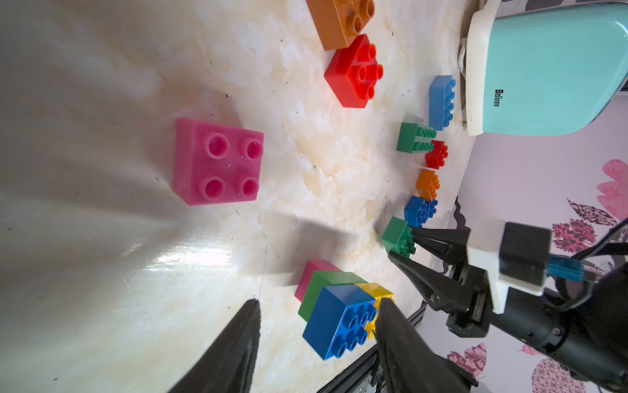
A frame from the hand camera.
Suppose a laser rangefinder on the camera measures both. Which reflection returns later, the green brick at pixel (397,239) or the pink brick at pixel (219,153)?
The green brick
Moving at the same steady speed straight from the camera, which could the gripper reach first, the pink brick at pixel (219,153) or the green brick at pixel (397,239)?
The pink brick
Camera's view: is leftward or rightward the way to push the green brick at pixel (397,239) so it ends up touching the pink brick at pixel (219,153)?
Leftward
From the camera's view, does putting your hand on the right side of the green brick at pixel (397,239) and pushing move the green brick at pixel (397,239) toward the pink brick at pixel (219,153)?
Yes
